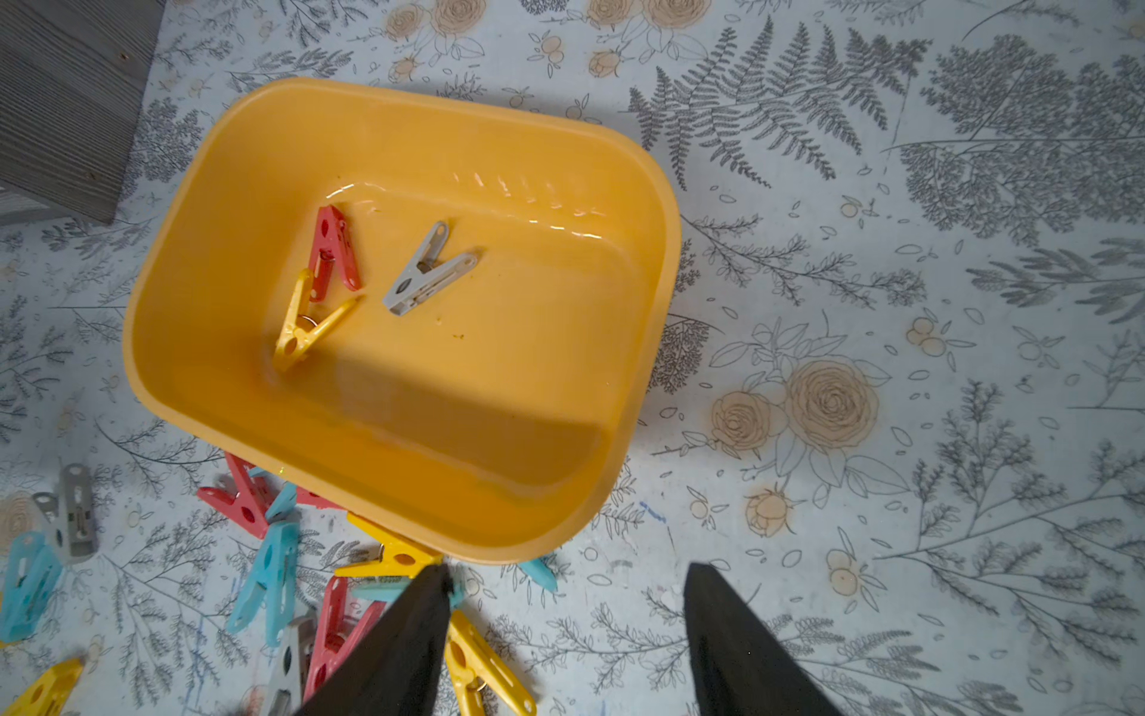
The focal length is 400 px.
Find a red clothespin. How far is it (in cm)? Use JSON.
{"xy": [331, 249], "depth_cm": 24.2}
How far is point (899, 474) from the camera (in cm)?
17.8
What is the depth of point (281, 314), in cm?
24.8
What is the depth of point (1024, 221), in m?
0.188
